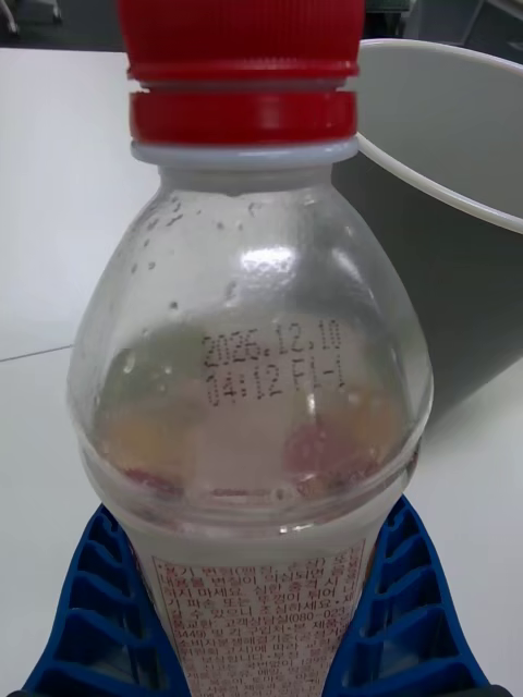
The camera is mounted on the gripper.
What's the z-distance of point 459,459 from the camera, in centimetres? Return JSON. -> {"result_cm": 35.4}
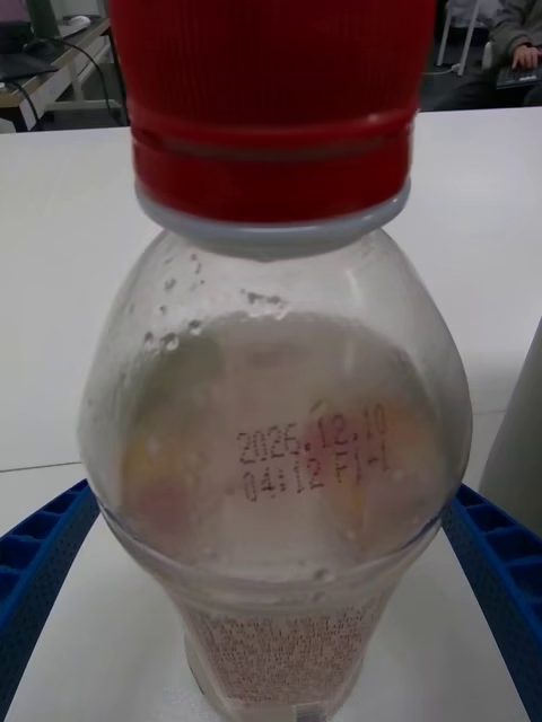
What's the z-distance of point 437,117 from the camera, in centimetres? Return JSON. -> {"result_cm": 66.1}
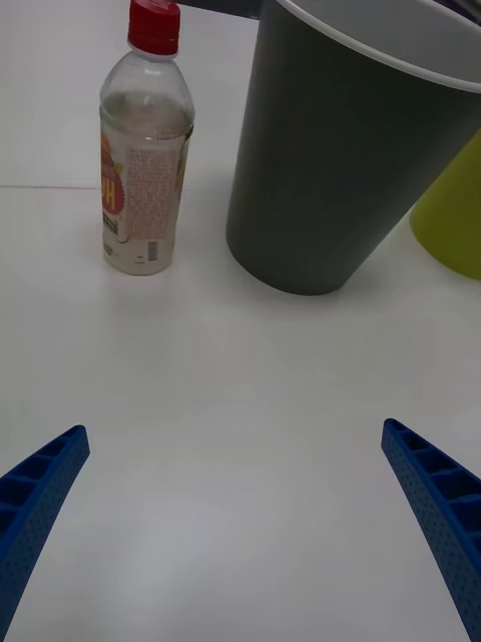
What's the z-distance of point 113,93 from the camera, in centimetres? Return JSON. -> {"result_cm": 25.7}
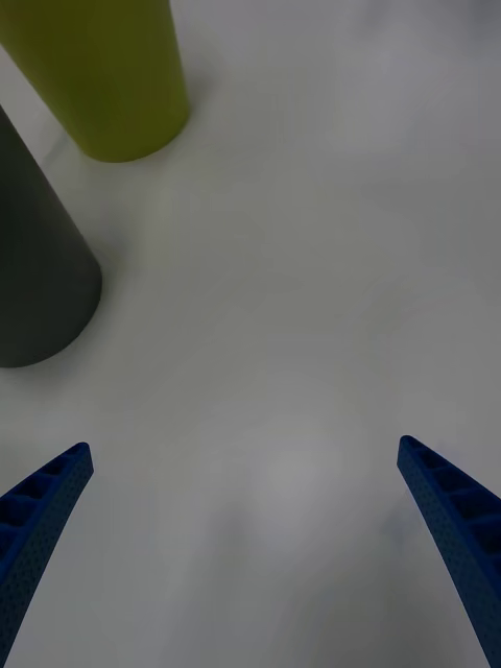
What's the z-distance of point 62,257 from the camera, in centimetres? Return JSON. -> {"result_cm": 34.4}
